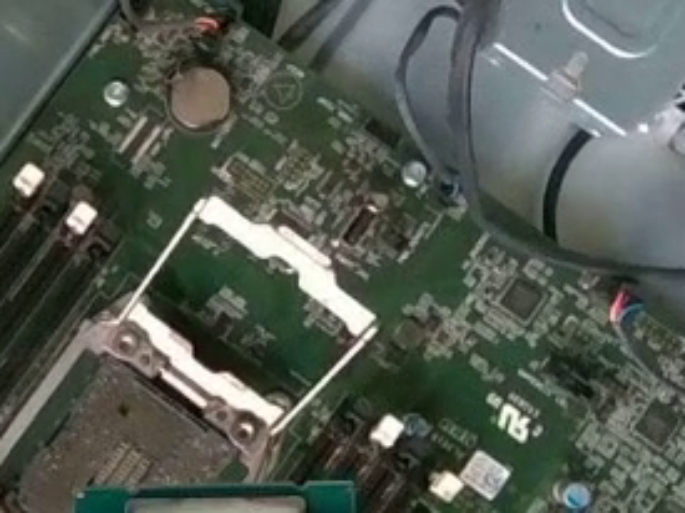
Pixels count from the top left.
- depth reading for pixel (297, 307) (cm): 32.3
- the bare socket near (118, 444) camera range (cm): 30.9
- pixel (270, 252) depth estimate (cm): 32.2
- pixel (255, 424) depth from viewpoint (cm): 31.1
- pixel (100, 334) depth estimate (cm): 31.0
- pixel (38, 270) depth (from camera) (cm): 30.8
